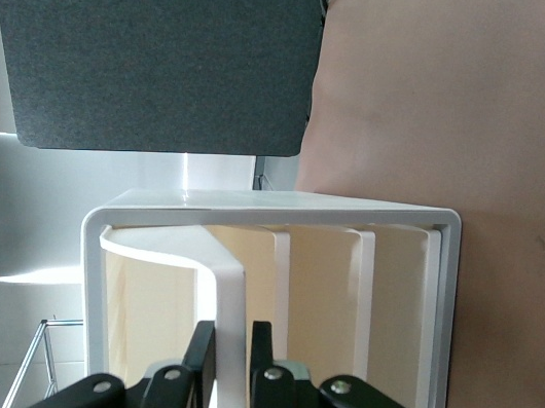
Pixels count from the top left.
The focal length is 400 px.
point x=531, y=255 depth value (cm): 26.6
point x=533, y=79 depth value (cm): 26.9
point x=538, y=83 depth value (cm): 26.5
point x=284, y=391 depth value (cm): 11.1
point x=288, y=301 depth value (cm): 30.0
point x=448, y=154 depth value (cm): 34.8
